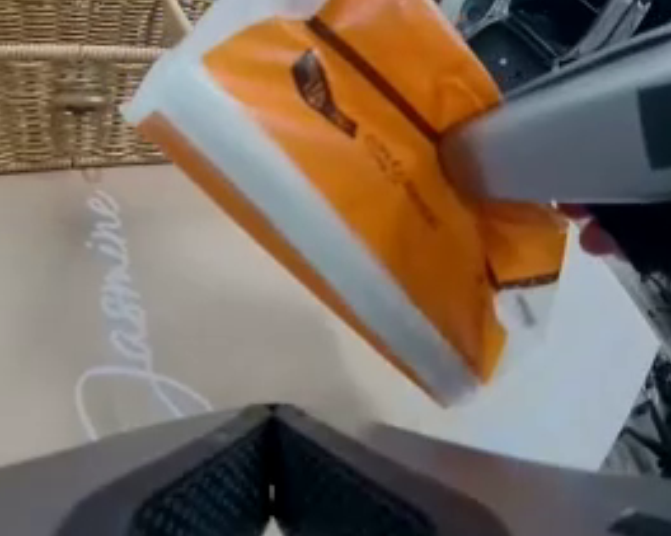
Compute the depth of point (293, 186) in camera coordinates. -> 86 mm
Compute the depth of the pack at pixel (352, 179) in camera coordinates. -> 96 mm
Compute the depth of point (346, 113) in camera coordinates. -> 95 mm
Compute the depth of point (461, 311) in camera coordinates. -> 132 mm
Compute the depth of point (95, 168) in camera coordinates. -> 224 mm
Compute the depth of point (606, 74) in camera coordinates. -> 75 mm
